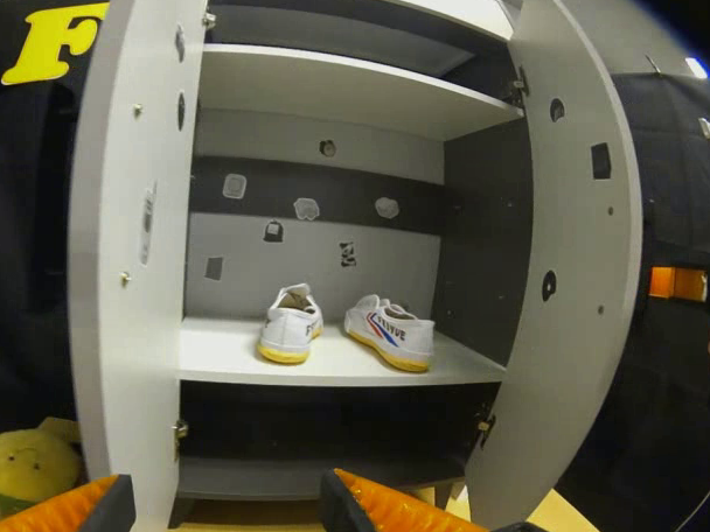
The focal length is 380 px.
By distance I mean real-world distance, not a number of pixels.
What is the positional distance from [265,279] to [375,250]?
21.9 centimetres

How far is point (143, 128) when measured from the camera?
0.166 metres

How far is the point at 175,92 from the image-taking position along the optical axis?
0.235 m

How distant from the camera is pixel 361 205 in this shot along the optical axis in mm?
701

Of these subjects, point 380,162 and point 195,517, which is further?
point 380,162

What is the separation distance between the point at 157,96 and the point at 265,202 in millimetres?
453

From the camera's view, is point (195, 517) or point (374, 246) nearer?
point (195, 517)

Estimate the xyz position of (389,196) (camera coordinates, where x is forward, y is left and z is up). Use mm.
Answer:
(722, -73, 151)

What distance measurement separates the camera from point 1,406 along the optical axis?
49.9cm

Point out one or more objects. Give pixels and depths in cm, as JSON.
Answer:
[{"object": "yellow plush toy", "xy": [29, 463], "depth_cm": 31.1}, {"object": "empty shelf", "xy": [339, 90], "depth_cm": 51.3}]

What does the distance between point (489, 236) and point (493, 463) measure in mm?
387

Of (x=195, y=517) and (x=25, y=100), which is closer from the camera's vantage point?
(x=195, y=517)

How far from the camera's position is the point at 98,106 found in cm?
11.5

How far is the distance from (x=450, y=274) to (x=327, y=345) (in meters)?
0.297

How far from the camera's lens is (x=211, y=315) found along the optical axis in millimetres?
618

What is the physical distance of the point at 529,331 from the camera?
46.7 centimetres

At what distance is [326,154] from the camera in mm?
667

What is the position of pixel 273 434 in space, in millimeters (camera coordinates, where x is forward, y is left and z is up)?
(531, 113, -305)
